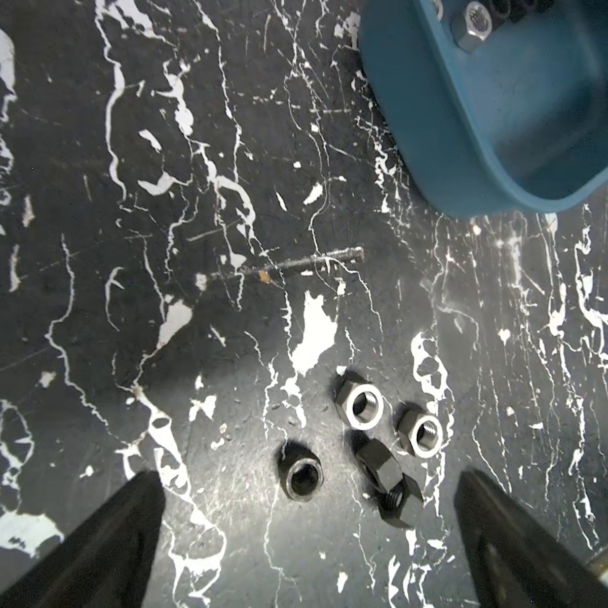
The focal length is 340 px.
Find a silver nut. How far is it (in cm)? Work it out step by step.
Position in the image: (419, 427)
Edges: (397, 428), (442, 440)
Size in pixels = √((442 − 397)² + (440 − 428)²) = 47 px
Physical size ≈ 2.8 cm
Distance = focal length × physical size ÷ size in pixels = 340 × 2.8 ÷ 47 = 20.3 cm
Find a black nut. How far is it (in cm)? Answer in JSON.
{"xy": [375, 459], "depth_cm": 18.0}
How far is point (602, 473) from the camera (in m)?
0.276
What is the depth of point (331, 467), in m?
0.191
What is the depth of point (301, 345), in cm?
18.7
